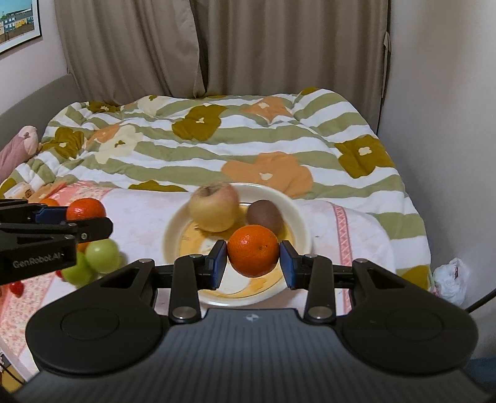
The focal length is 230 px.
Which side edge, right or left, would the pink-patterned towel at 143,211 leave the frame through if it took the longest horizontal path out?
=> right
Considering only the kiwi and the mandarin at 253,250, is the kiwi in the background or the foreground?
=> the background
To touch the mandarin at 253,250, would the camera have to travel farther than the apple is from it?
=> no
Measuring x from the photo's centre, increasing to the right, is the pink-patterned towel at 143,211's horizontal error negative or positive?
=> negative
